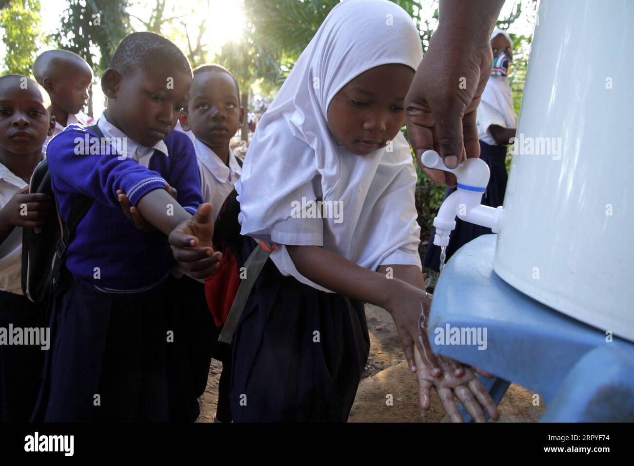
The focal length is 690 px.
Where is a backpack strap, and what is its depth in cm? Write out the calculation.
Position in the image: (71, 224)
Edges: (54, 291), (98, 126)
Span in pixels = √((98 - 54)² + (291 - 126)²) = 171 px
Physical span ≈ 32.6 cm
Depth = focal length × physical span / span in pixels = 690 × 32.6 / 171 = 131.5 cm
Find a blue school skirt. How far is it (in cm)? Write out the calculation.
Position in the image: (297, 352)
Edges: (293, 277), (297, 420)
Span in pixels = √((297 - 293)² + (420 - 277)²) = 143 px
Physical span ≈ 26.3 cm
Depth = focal length × physical span / span in pixels = 690 × 26.3 / 143 = 126.9 cm
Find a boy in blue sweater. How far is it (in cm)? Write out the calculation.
Position in the image: (120, 254)
Edges: (110, 419), (145, 32)
Span in pixels = √((145 - 110)² + (419 - 32)²) = 389 px
Physical span ≈ 75.5 cm
Depth = focal length × physical span / span in pixels = 690 × 75.5 / 389 = 133.9 cm
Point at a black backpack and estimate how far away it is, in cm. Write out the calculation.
Position in the image: (49, 238)
Edges: (34, 301), (89, 126)
Span in pixels = √((89 - 34)² + (301 - 126)²) = 183 px
Physical span ≈ 36.7 cm
Depth = focal length × physical span / span in pixels = 690 × 36.7 / 183 = 138.4 cm
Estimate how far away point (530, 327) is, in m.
0.75
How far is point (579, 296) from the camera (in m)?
0.76
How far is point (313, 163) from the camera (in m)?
1.18
